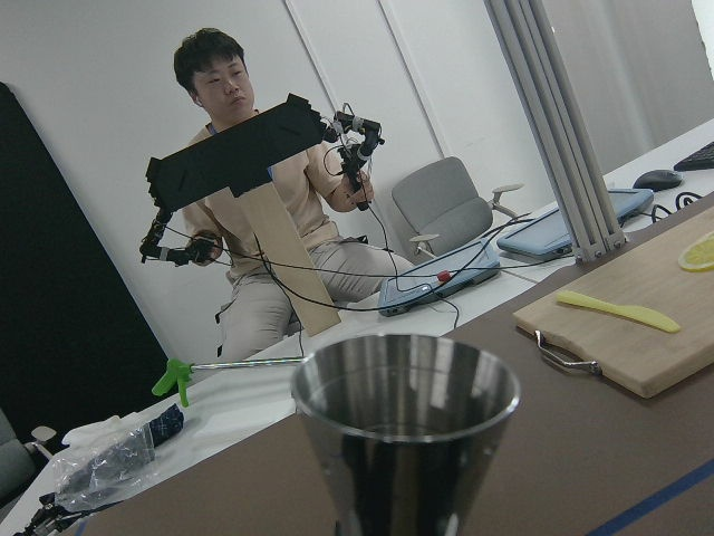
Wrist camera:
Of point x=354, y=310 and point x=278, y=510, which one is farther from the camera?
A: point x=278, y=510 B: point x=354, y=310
B
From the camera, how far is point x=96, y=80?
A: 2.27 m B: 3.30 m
A
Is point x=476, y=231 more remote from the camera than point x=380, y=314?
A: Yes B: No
A
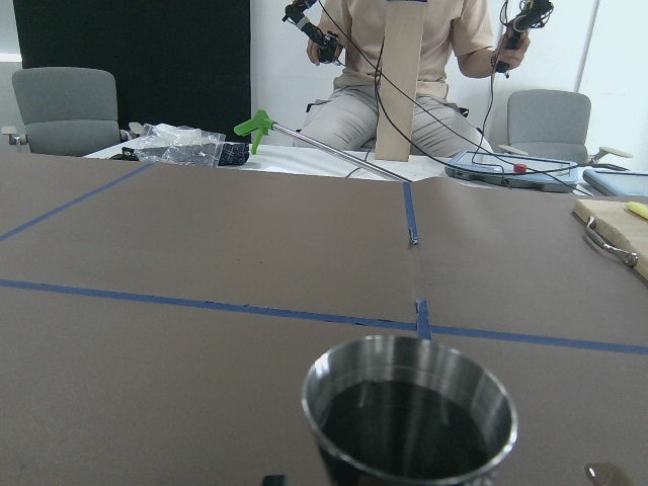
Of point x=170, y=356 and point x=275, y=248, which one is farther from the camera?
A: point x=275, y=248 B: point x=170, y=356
A
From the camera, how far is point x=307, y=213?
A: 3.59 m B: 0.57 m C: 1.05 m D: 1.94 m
B
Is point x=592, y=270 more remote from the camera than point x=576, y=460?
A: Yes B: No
A
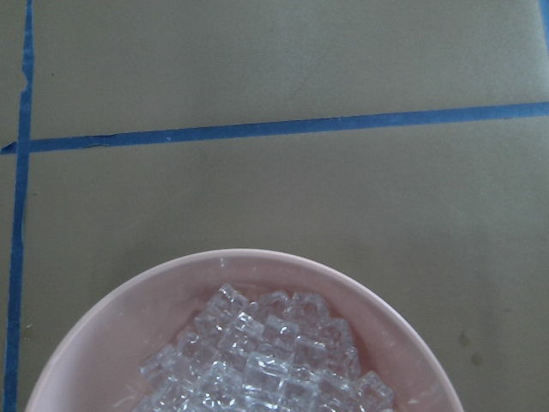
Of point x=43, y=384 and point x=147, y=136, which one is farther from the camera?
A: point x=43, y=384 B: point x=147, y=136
B
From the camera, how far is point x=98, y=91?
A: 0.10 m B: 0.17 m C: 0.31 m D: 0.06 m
C
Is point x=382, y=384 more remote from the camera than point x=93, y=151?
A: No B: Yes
A
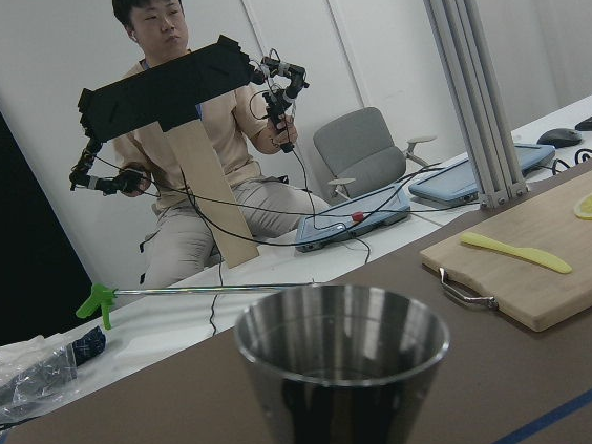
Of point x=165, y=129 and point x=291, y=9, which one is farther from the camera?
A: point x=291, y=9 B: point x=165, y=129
A
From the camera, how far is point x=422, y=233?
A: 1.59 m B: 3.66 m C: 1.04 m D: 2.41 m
C
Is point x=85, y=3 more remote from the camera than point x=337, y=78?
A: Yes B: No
B
